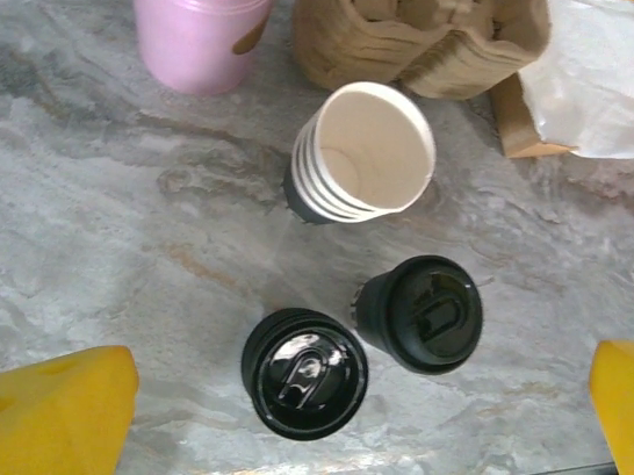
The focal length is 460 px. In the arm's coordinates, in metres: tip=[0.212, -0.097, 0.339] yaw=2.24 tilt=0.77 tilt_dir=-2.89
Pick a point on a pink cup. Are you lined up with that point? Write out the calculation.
Pink cup: at (197, 36)
Where the gripper would land, going straight down: (222, 322)
Gap right in the picture ≈ -0.040 m
Gap up in the picture ≈ 0.205 m
Picture right, in the arm's axes = (cos(yaw), sin(yaw)) = (cos(2.24), sin(2.24)) = (-0.620, 0.784)
Picture up, in the arm's axes = (-sin(yaw), cos(yaw)) = (-0.784, -0.620)
Move = gap right * picture right + gap up * picture up = -0.040 * (-0.620, 0.784) + 0.205 * (-0.784, -0.620) = (-0.136, -0.158) m
New position = tip + move = (0.212, -0.097) + (-0.136, -0.158) = (0.076, -0.255) m
Length of the move = sqrt((-0.136)^2 + (-0.158)^2) = 0.208 m
Lined up (within 0.02 m)? 0.208 >= 0.02, so no
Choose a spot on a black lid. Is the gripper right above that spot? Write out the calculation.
Black lid: at (308, 381)
Where the gripper would land, going straight down: (222, 322)
Gap right in the picture ≈ 0.063 m
Gap up in the picture ≈ -0.043 m
Picture right, in the arm's axes = (cos(yaw), sin(yaw)) = (cos(2.24), sin(2.24)) = (-0.620, 0.784)
Picture up, in the arm's axes = (-sin(yaw), cos(yaw)) = (-0.784, -0.620)
Move = gap right * picture right + gap up * picture up = 0.063 * (-0.620, 0.784) + (-0.043) * (-0.784, -0.620) = (-0.005, 0.076) m
New position = tip + move = (0.212, -0.097) + (-0.005, 0.076) = (0.207, -0.021) m
Length of the move = sqrt((-0.005)^2 + 0.076^2) = 0.076 m
Lined up (within 0.02 m)? 0.076 >= 0.02, so no
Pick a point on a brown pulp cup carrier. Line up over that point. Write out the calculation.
Brown pulp cup carrier: at (393, 5)
Where the gripper would land, going straight down: (222, 322)
Gap right in the picture ≈ 0.117 m
Gap up in the picture ≈ 0.268 m
Picture right, in the arm's axes = (cos(yaw), sin(yaw)) = (cos(2.24), sin(2.24)) = (-0.620, 0.784)
Picture up, in the arm's axes = (-sin(yaw), cos(yaw)) = (-0.784, -0.620)
Move = gap right * picture right + gap up * picture up = 0.117 * (-0.620, 0.784) + 0.268 * (-0.784, -0.620) = (-0.283, -0.074) m
New position = tip + move = (0.212, -0.097) + (-0.283, -0.074) = (-0.071, -0.171) m
Length of the move = sqrt((-0.283)^2 + (-0.074)^2) = 0.293 m
Lined up already (within 0.02 m)? 0.293 >= 0.02, so no
